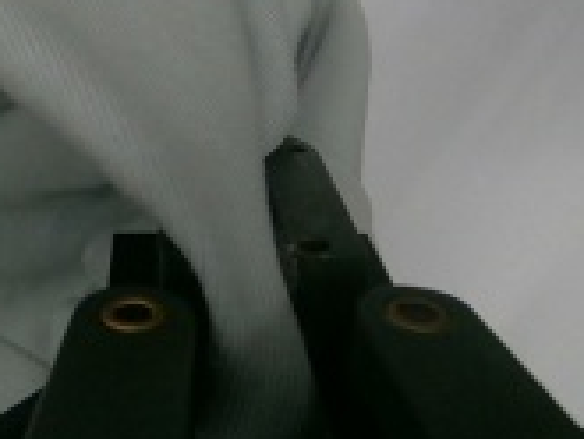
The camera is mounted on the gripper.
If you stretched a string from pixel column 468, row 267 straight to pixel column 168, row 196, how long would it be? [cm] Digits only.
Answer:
26
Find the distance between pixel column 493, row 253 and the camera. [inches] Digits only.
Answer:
13
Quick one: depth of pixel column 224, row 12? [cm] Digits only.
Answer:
10
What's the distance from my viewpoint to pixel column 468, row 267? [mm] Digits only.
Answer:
326
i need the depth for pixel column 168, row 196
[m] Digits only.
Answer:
0.08
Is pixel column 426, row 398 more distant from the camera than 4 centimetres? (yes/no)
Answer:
Yes.
